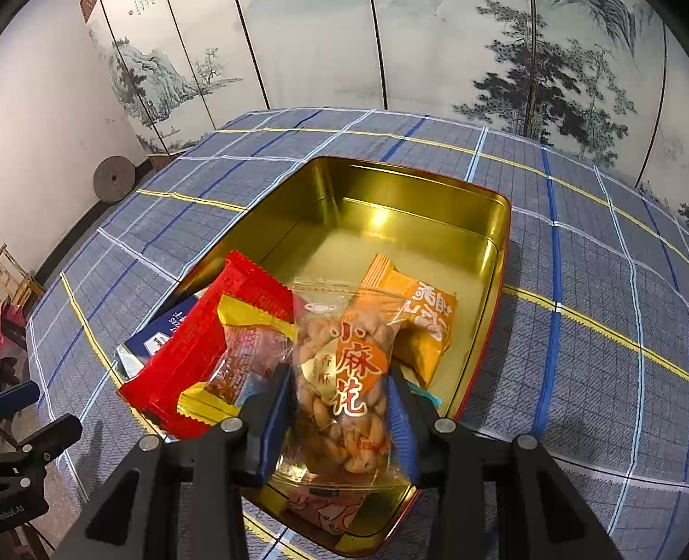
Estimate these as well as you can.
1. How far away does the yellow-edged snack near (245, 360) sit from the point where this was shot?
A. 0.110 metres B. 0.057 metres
A
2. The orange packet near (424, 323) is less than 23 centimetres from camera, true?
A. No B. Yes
B
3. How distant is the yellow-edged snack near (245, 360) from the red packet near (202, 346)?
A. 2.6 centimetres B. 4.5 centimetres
A
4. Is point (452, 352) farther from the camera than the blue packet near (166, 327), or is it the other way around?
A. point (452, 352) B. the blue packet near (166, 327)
A
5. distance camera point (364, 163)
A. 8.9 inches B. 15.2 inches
A
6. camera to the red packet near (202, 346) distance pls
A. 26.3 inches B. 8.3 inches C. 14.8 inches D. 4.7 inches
D
